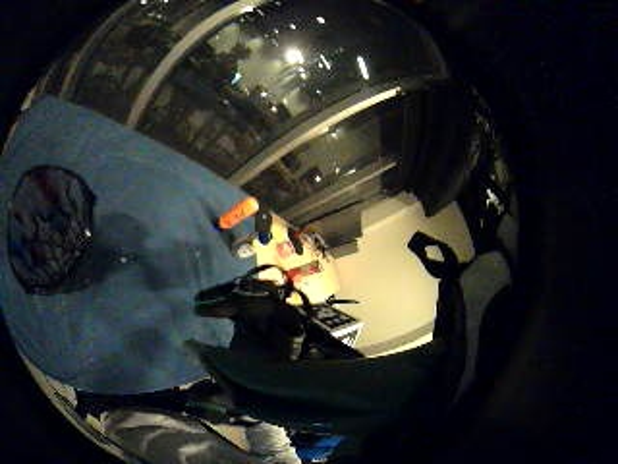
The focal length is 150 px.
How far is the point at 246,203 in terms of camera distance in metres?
0.447
